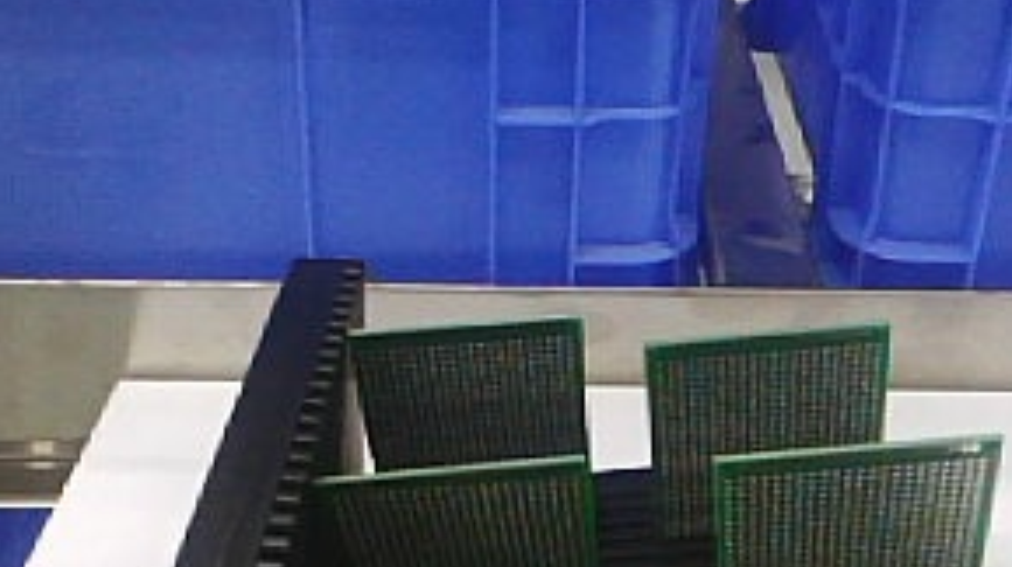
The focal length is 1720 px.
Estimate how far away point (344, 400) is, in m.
0.40
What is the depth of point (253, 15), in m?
0.55
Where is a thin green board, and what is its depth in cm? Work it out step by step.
Position in the image: (803, 390)
Endpoints: (651, 441), (881, 420)
Apparent span = √((881 - 651)² + (441 - 420)²) = 231 px
Real span ≈ 5.6 cm
Depth = focal length × real span / apparent span = 1720 × 5.6 / 231 = 41.7 cm
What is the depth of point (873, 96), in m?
0.58
